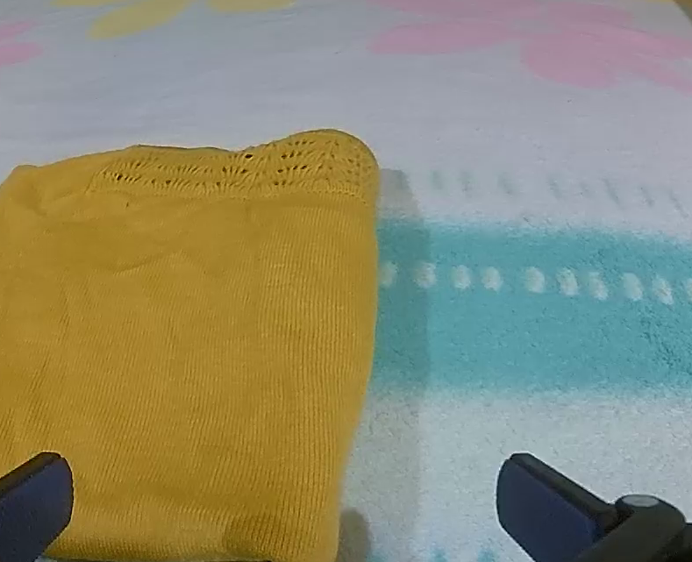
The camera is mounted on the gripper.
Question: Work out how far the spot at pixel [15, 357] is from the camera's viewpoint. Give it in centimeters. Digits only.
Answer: 24.6

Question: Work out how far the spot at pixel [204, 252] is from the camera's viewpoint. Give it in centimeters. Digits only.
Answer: 27.9

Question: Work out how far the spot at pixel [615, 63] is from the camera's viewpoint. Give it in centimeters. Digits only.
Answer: 48.6

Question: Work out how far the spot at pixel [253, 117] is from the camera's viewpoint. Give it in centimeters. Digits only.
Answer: 43.3

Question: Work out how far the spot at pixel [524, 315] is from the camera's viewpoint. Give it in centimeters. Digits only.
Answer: 28.8

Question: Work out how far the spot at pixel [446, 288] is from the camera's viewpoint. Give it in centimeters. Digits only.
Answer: 30.1

